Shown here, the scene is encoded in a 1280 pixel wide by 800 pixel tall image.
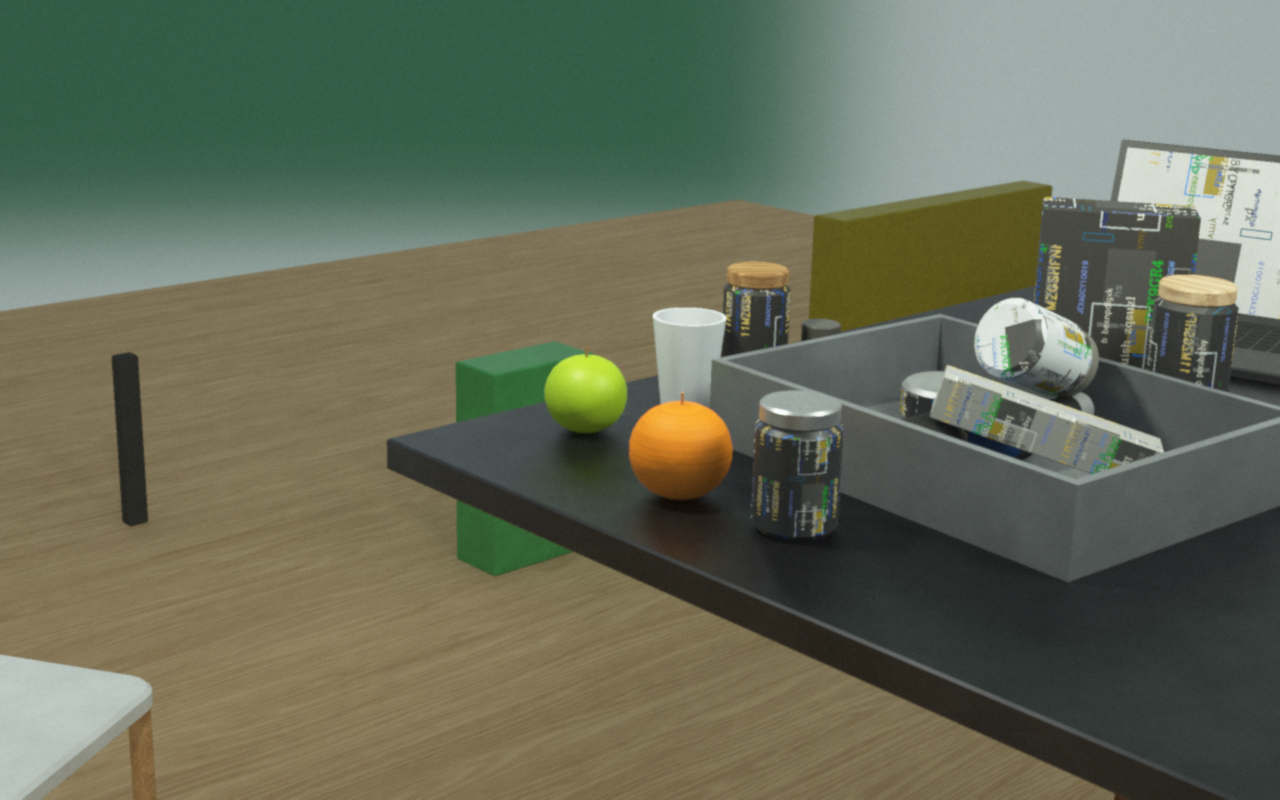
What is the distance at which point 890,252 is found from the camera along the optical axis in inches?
171.67

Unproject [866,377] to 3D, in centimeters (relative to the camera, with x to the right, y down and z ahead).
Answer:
(21.7, -2.2, 166.1)

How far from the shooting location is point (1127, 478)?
1280 mm

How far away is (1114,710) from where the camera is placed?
107.1 cm

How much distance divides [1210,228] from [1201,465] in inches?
29.34

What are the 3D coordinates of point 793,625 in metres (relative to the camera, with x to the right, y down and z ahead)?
(0.107, 0.157, 1.205)

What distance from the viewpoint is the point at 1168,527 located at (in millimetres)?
1332

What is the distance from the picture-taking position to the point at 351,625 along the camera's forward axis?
3399mm

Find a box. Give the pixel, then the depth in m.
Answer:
[1038, 424], 1.400 m

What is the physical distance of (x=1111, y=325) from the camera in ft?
5.387

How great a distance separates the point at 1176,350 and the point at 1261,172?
0.541m

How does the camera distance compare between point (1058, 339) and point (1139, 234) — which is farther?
point (1139, 234)

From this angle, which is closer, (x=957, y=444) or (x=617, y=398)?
(x=957, y=444)

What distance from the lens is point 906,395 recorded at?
63.39 inches

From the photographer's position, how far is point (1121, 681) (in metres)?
1.110

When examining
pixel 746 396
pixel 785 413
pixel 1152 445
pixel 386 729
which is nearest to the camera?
pixel 785 413

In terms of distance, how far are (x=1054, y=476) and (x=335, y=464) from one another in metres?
3.225

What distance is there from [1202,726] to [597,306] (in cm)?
492.5
